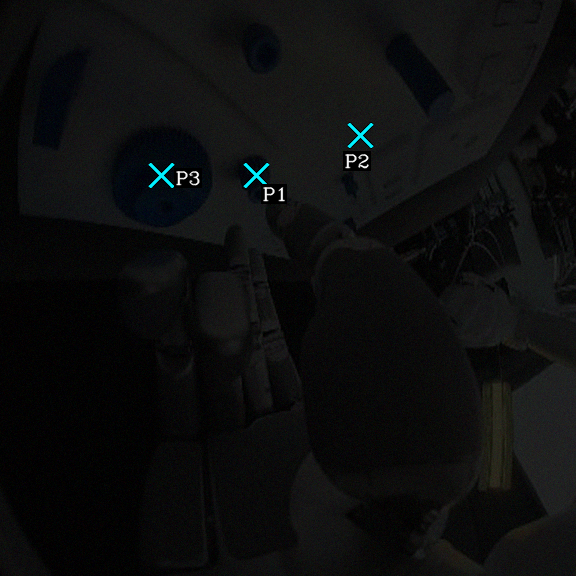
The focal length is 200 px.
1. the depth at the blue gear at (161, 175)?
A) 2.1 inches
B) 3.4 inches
B) 3.4 inches
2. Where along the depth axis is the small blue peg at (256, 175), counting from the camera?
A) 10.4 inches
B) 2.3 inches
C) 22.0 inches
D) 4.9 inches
D) 4.9 inches
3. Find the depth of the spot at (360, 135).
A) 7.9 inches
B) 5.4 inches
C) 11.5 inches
B) 5.4 inches
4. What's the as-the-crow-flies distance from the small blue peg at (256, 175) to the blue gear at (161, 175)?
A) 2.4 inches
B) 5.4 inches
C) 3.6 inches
A) 2.4 inches
